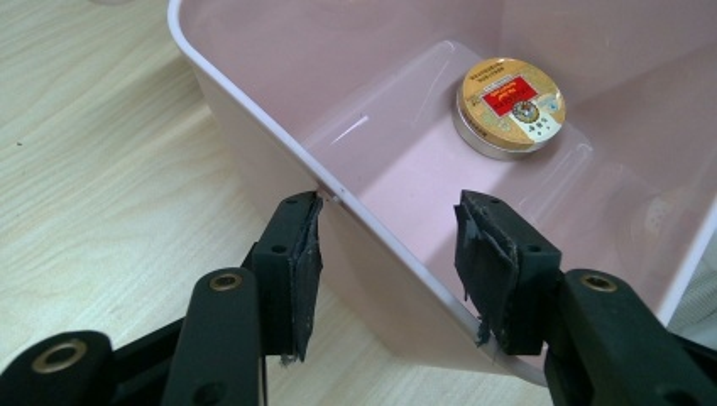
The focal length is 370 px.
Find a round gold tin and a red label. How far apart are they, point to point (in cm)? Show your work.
Round gold tin: at (509, 114), depth ≈ 23.0 cm
Red label: at (516, 92), depth ≈ 23.7 cm
Gap in the image plane ≈ 1.7 cm
Depth gap = 23.7 - 23.0 = 0.7 cm
Total distance = sqrt(gap in the image plane^2 + depth gap^2) = sqrt(1.7^2 + 0.7^2) = 1.8 cm
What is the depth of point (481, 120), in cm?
22.7
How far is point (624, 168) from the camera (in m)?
0.24
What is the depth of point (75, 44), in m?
0.25
